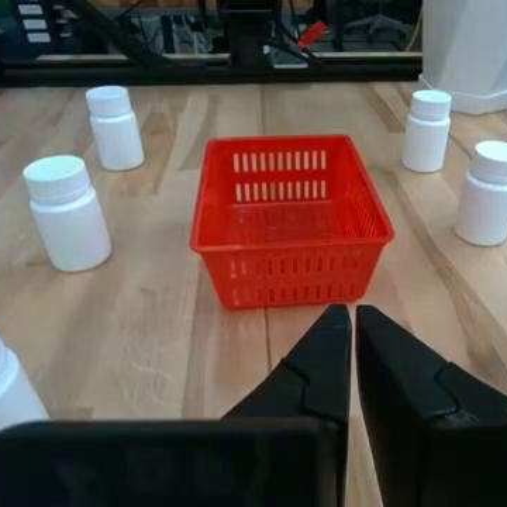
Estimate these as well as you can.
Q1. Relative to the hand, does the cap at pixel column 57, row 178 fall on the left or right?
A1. left

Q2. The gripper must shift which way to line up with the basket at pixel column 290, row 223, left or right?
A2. left

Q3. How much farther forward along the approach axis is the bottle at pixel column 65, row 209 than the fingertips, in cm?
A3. 18.1 centimeters

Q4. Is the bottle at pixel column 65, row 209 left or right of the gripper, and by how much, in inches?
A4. left: 6.7 inches

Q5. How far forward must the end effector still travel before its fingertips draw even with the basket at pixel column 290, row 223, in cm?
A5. 25.4 centimeters

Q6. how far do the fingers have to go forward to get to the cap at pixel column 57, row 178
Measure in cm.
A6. 17.9 centimeters

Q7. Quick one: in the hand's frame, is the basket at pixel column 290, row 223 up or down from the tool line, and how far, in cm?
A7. down: 5.1 centimeters

